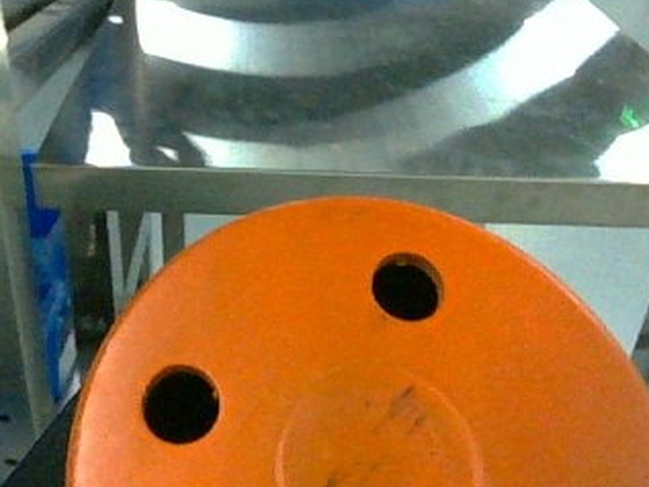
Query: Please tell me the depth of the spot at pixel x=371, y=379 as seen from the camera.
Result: 6.9 cm from the camera.
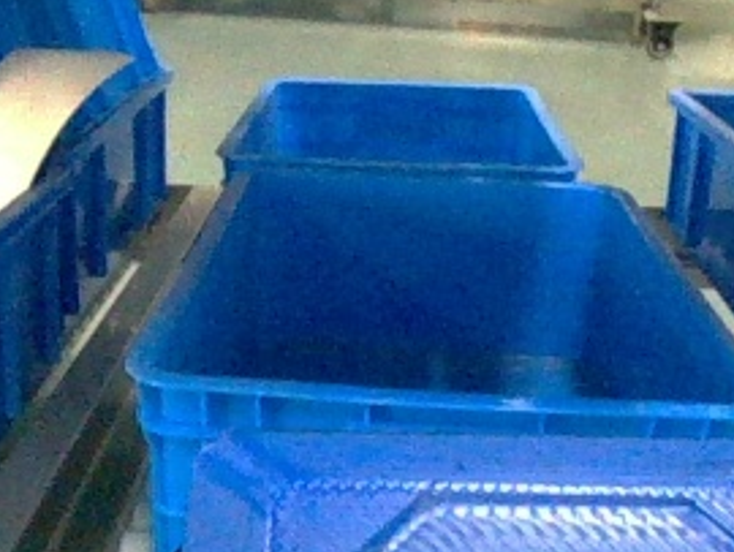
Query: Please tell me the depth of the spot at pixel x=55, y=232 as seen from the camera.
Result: 85.8 cm from the camera.
